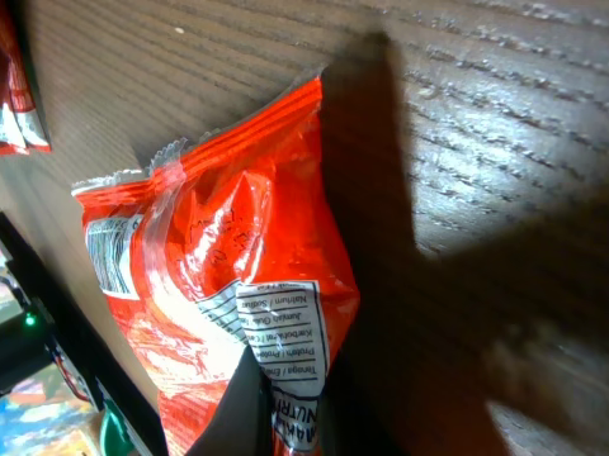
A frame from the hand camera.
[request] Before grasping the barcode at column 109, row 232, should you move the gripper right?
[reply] No.
